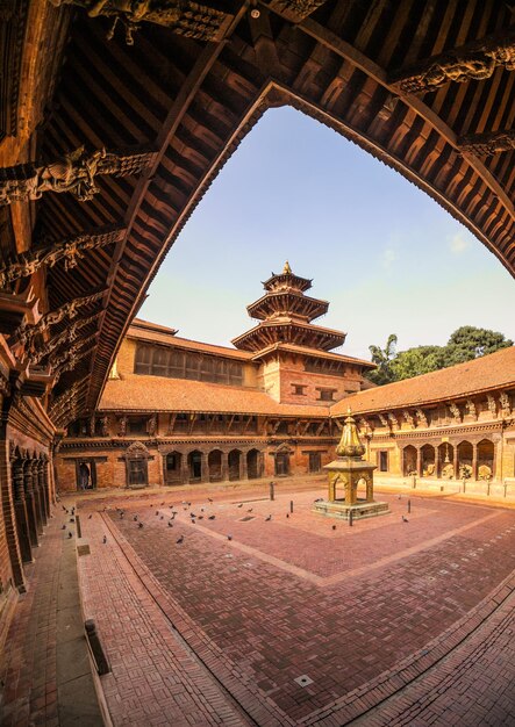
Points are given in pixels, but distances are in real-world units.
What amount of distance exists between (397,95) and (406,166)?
0.80 m

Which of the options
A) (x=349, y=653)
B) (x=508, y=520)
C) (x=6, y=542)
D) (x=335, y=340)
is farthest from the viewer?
(x=335, y=340)

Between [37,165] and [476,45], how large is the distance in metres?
2.85

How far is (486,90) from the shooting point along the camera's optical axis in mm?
3125

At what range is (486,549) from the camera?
33.7 feet

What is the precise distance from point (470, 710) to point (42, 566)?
9.00 m

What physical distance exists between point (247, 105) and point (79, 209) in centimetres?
262

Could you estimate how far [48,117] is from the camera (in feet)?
10.6

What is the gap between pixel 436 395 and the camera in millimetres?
21328

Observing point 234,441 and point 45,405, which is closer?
point 45,405

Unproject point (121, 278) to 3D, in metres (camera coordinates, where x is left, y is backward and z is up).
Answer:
(2.06, -5.36, 1.30)

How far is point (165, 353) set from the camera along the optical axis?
2742 cm

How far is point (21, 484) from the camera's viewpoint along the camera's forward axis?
334 inches

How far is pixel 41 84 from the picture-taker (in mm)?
2521

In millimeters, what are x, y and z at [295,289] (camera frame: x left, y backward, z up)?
(-4040, -37250, 7774)

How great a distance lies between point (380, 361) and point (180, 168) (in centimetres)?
5167

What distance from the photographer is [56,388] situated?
1388cm

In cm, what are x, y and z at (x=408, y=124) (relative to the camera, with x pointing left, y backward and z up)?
(-135, -317, 214)

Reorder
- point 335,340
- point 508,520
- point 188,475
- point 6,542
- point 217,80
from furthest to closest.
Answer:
point 335,340, point 188,475, point 508,520, point 6,542, point 217,80

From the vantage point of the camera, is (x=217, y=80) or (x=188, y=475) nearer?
(x=217, y=80)

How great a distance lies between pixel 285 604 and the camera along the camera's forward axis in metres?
7.12

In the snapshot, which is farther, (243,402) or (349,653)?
(243,402)

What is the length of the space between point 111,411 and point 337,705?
1823 cm
